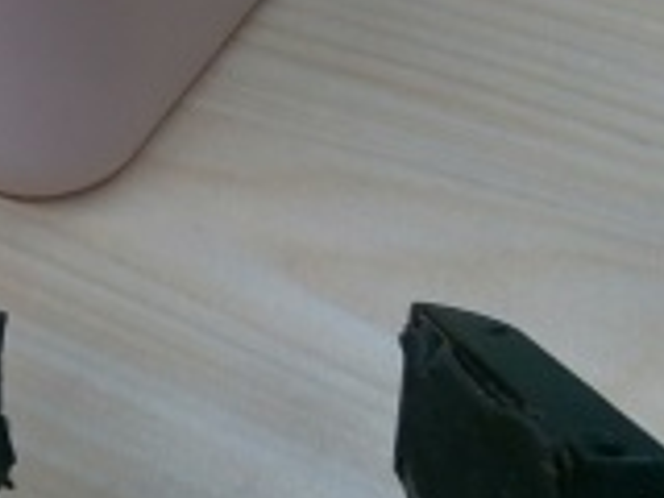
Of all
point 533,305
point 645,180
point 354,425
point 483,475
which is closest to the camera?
point 483,475

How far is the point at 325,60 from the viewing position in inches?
7.76

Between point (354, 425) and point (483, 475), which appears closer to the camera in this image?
point (483, 475)

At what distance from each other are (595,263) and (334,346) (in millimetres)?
51

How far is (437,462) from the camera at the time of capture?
0.306 feet

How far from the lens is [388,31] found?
205 millimetres

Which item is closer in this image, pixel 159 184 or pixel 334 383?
pixel 334 383

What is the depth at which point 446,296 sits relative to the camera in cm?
16.4

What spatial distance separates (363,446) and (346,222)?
0.148 ft

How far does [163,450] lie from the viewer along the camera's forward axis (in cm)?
13.7

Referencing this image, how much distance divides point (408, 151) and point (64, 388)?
82mm

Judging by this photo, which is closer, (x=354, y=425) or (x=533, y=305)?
(x=354, y=425)

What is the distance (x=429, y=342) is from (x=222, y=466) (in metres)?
0.053

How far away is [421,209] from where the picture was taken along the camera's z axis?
175 mm

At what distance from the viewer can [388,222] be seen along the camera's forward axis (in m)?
0.172

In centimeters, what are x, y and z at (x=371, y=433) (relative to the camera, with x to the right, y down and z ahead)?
(0.6, 2.9, 14.5)

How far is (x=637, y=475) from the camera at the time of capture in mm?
74

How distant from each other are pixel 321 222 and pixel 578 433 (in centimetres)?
9.7

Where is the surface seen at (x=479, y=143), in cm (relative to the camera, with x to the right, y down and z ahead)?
(2.7, -2.0, 18.8)

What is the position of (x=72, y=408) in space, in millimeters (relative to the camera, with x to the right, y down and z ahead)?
(-41, 25, 138)

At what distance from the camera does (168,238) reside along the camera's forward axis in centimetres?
16.2

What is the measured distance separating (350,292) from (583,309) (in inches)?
1.54

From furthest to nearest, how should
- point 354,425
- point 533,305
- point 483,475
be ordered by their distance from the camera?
1. point 533,305
2. point 354,425
3. point 483,475
